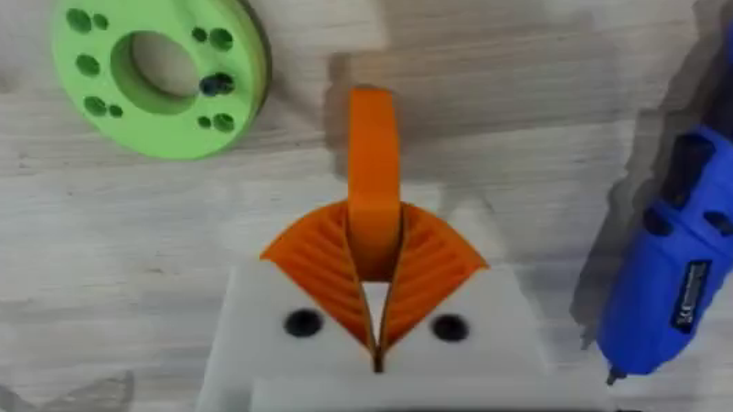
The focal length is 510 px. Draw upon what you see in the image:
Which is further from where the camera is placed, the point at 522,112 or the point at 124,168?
the point at 124,168

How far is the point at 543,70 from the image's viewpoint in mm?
229

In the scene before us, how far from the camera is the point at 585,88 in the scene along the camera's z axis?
0.766ft

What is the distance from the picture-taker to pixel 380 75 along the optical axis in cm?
23.3

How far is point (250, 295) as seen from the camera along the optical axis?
156mm

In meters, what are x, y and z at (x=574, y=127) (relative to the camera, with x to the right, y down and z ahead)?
(0.101, -0.038, 0.245)

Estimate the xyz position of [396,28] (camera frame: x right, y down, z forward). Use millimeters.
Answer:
(13, -78, 220)

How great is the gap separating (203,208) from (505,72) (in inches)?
6.88

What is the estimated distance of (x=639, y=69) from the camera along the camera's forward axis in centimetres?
22.7

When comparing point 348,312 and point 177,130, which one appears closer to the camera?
point 348,312

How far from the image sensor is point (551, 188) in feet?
0.871

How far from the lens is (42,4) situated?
219 mm

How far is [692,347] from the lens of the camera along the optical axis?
1.096ft

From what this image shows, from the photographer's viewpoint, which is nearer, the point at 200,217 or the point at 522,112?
the point at 522,112

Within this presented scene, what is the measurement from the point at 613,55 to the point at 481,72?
5.8 cm

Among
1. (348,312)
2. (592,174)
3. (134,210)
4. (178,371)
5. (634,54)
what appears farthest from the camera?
(178,371)

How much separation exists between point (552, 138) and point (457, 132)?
0.047m

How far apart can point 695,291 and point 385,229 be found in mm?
167

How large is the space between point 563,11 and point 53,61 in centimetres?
23.2

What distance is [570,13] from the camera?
21.4 cm

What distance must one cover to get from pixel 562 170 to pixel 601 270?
0.078m

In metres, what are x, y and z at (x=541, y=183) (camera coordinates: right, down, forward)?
(0.092, -0.012, 0.264)

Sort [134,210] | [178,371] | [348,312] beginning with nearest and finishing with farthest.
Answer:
[348,312] → [134,210] → [178,371]
